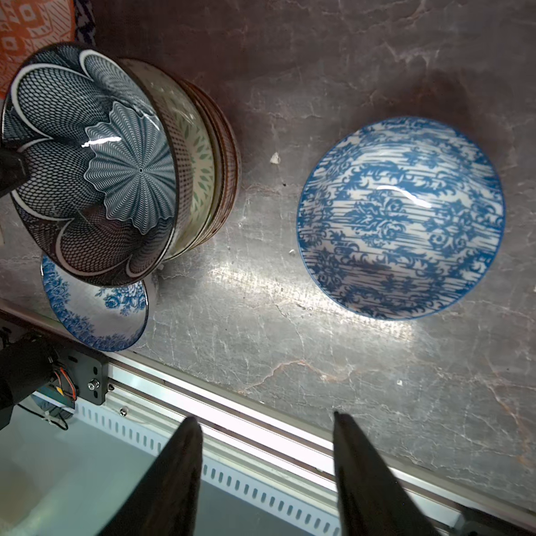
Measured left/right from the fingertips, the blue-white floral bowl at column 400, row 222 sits 103 millimeters to the right.
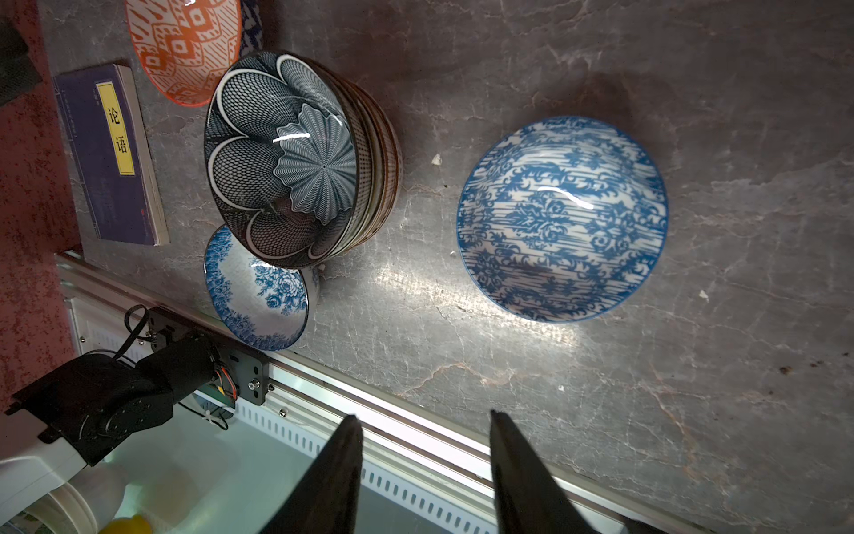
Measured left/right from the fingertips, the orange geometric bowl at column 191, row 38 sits 213 millimeters to the left.
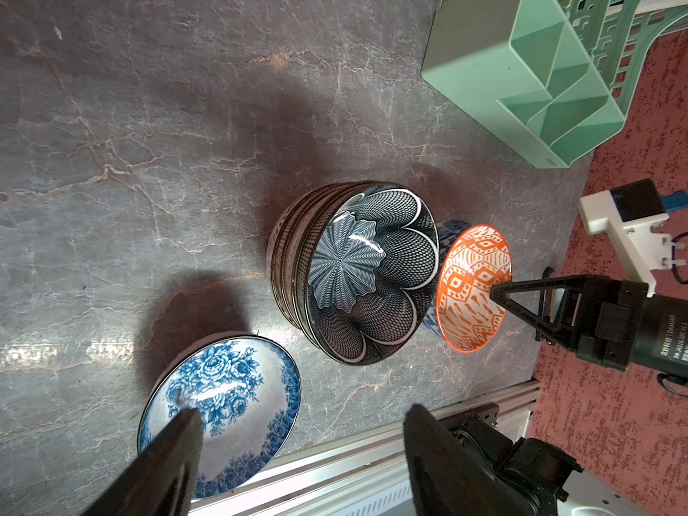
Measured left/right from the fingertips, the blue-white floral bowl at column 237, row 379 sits 56 millimeters to the left.
